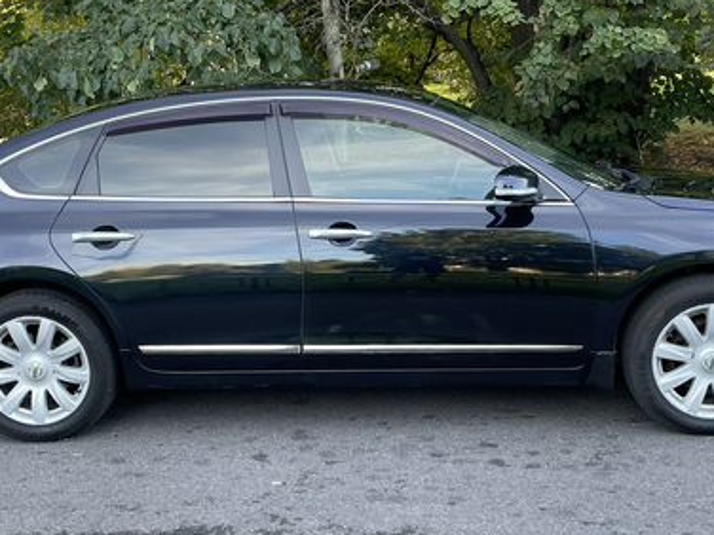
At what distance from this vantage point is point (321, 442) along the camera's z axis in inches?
189

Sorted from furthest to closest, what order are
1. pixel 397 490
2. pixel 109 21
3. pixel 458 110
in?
pixel 109 21
pixel 458 110
pixel 397 490

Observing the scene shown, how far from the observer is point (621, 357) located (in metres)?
4.84

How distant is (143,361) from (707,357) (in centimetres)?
249

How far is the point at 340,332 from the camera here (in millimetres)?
4810

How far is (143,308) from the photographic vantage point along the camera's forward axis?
480 cm

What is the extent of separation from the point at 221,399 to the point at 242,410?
0.24 m

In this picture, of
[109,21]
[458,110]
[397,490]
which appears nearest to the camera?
[397,490]

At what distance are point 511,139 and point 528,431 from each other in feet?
4.37

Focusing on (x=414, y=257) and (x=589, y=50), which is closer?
(x=414, y=257)

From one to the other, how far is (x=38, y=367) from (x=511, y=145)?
7.74ft

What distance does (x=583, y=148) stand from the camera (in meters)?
11.6

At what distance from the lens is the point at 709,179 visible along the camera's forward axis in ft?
17.7

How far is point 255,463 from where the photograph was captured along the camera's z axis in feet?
15.1

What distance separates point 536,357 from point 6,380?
93.8 inches

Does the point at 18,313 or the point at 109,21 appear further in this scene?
the point at 109,21

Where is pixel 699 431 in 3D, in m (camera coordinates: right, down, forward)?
(1.50, 0.72, 4.75)

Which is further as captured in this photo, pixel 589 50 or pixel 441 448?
pixel 589 50

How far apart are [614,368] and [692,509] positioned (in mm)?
949

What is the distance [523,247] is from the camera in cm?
474

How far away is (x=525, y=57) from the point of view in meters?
9.70

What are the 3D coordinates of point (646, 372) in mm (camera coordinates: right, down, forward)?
(1264, 459, 4741)

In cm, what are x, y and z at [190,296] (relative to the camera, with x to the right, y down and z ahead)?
(-74, 13, 479)
